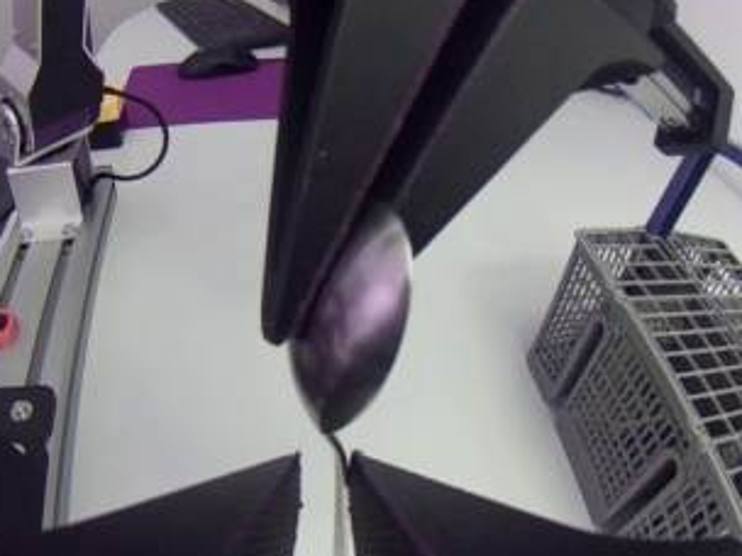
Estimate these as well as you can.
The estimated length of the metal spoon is 3 cm.
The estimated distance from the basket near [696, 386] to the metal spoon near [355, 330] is 25 cm.
